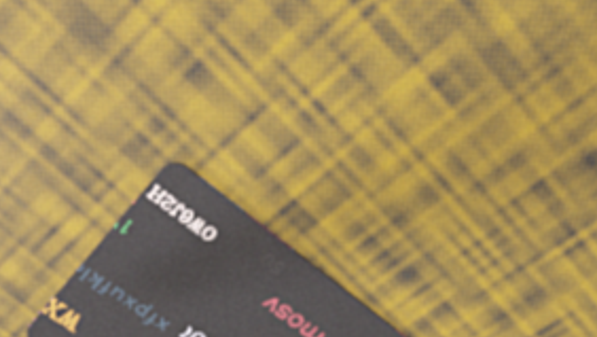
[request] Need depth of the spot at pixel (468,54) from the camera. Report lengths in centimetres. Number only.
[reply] 9.8
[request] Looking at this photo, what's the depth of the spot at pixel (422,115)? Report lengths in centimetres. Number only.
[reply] 10.2
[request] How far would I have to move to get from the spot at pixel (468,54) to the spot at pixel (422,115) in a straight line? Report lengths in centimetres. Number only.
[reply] 1.2
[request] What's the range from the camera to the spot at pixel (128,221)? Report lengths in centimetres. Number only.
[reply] 10.9
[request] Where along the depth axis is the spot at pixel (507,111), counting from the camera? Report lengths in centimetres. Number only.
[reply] 10.2
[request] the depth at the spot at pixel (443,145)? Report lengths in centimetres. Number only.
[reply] 10.4
